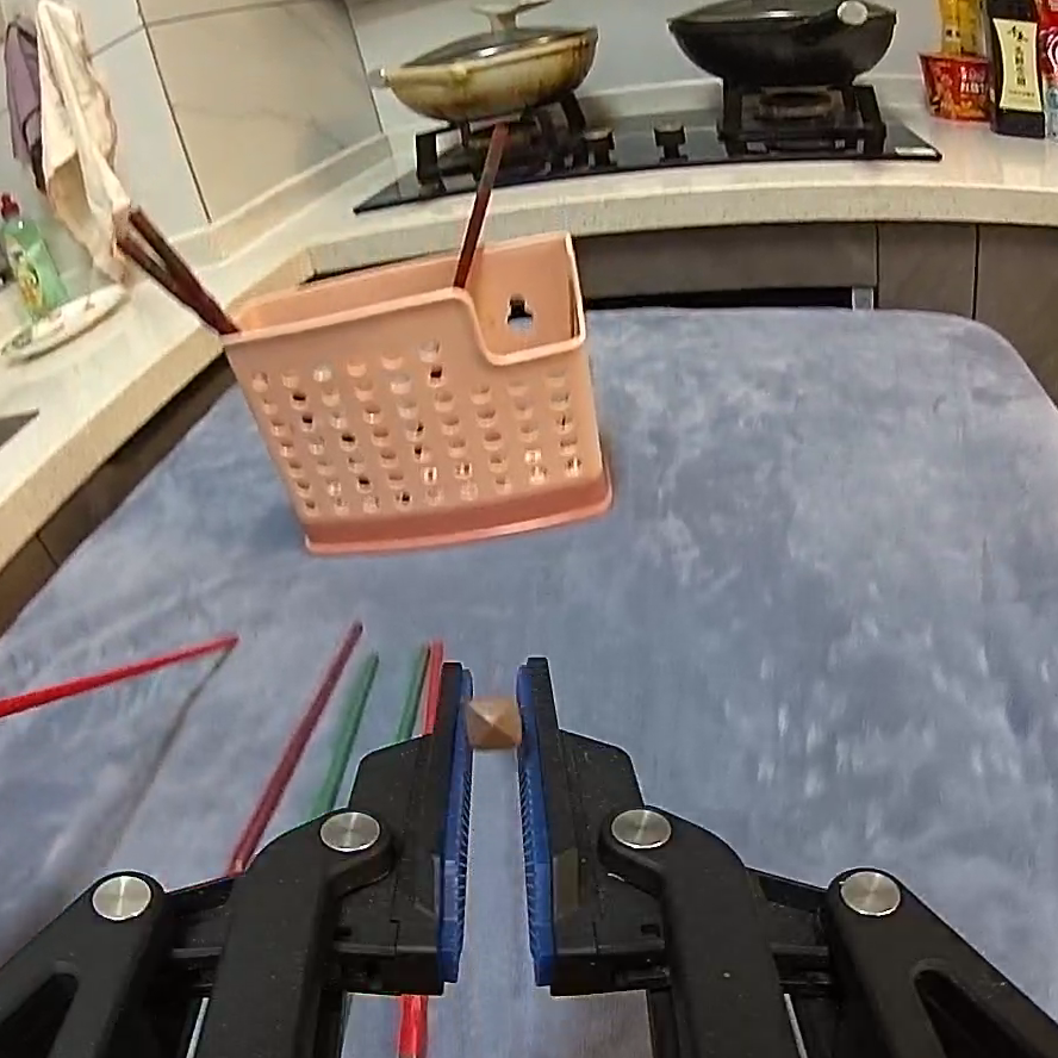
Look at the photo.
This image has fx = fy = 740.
1. If this photo were printed on clear film and viewed from the back, would the stove at (780, 120) be on the right or left of the red chopstick at (311, 717)?
Left.
2. Does moving the stove at (780, 120) a short way to the right in the image take it farther from the red chopstick at (311, 717)?
Yes.
3. Assuming they are the same real size, which would fill less of this camera's frame, the stove at (780, 120) or the red chopstick at (311, 717)?
The stove.
4. If I tell someone to run a cable straight from the camera to one object, which needs more cable, the red chopstick at (311, 717) or the stove at (780, 120)?
The stove.
